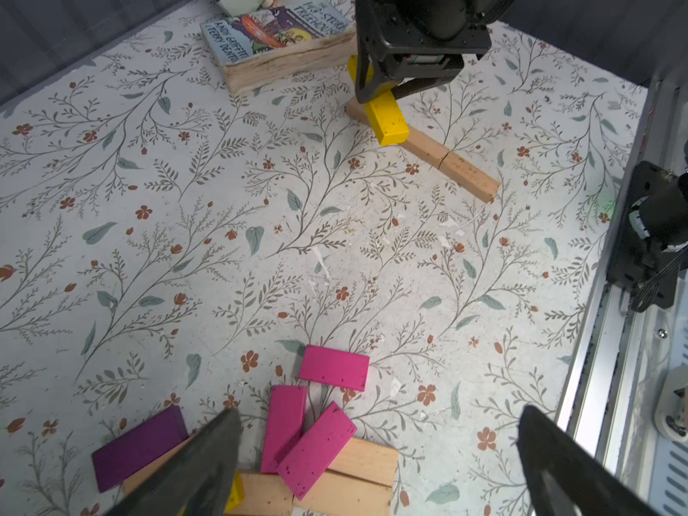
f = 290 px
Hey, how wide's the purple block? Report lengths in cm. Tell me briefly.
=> Looks like 2.9 cm.
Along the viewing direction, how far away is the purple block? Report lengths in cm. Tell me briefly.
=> About 22.6 cm.
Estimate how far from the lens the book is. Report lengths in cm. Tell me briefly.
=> Approximately 39.9 cm.
